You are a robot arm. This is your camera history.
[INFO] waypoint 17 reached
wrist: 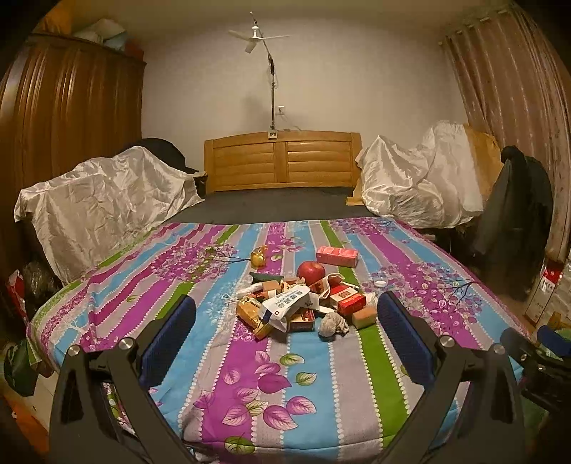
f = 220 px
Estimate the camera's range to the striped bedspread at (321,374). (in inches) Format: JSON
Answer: {"value_in": 12.2}
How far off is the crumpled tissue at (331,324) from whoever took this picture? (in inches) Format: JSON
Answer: {"value_in": 15.2}
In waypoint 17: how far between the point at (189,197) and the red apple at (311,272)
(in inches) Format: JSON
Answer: {"value_in": 57.3}
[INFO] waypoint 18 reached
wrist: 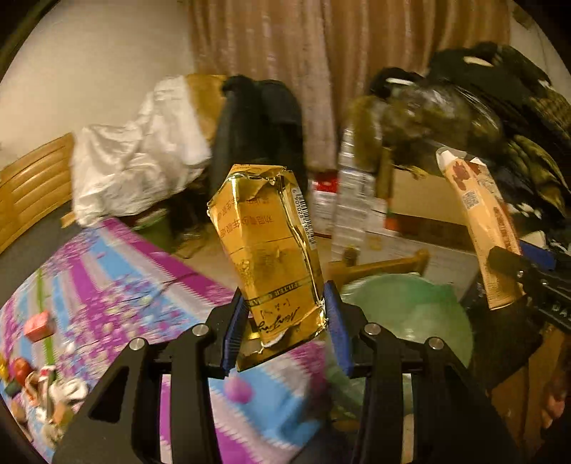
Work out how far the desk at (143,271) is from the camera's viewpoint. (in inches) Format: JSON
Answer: {"value_in": 17.2}
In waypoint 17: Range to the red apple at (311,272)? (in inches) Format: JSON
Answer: {"value_in": 22.3}
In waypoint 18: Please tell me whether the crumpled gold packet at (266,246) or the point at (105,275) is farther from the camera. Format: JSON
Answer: {"value": "point at (105,275)"}
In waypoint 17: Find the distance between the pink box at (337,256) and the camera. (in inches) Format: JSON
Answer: {"value_in": 27.0}
